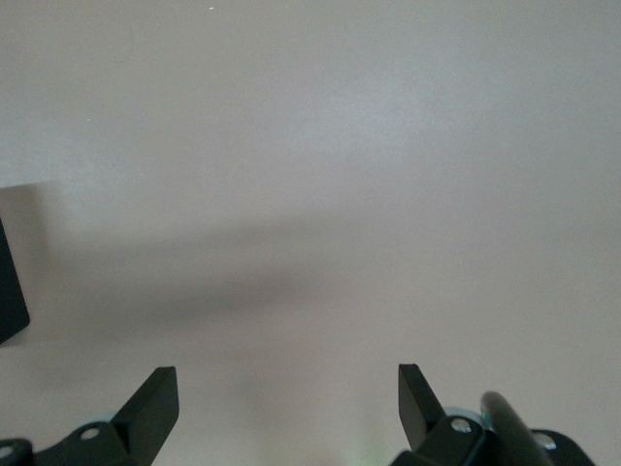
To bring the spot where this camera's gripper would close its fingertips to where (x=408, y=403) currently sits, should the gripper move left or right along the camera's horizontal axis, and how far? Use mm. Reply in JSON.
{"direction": "right", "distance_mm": 46}

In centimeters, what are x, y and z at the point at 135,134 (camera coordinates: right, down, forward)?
(-26.6, -15.0, 55.8)

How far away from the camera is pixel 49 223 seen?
585 mm

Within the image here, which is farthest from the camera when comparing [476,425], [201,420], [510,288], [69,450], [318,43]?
[201,420]

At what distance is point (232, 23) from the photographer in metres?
0.528

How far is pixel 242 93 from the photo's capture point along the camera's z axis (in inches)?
21.42

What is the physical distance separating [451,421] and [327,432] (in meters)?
0.602

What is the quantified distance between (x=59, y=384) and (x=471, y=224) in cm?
72.8

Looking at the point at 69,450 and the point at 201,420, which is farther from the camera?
the point at 201,420

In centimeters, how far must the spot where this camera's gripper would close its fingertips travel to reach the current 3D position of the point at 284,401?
51.8

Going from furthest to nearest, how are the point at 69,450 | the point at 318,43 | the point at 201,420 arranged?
the point at 201,420
the point at 318,43
the point at 69,450

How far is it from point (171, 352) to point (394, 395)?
1.240 ft

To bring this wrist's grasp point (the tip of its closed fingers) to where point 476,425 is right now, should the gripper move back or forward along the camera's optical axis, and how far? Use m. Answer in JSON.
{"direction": "back", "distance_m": 0.035}

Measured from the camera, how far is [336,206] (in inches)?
22.45

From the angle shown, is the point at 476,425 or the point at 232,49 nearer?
the point at 476,425

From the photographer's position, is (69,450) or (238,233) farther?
(238,233)

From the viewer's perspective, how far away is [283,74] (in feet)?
1.765

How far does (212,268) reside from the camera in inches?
23.33

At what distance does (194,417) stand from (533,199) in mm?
653

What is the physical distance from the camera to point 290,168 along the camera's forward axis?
0.562m

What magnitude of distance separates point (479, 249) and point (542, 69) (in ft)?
0.891

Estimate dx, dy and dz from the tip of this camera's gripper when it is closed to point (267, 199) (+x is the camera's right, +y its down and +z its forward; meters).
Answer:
(-0.058, -0.113, 0.407)

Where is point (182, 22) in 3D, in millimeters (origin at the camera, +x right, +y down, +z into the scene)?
(-185, -301, 529)

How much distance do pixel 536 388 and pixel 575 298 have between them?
6.44 inches

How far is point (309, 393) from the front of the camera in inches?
24.69

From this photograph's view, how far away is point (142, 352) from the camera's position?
2.038 ft

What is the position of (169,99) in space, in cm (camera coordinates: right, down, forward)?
(-21.1, -19.8, 54.8)
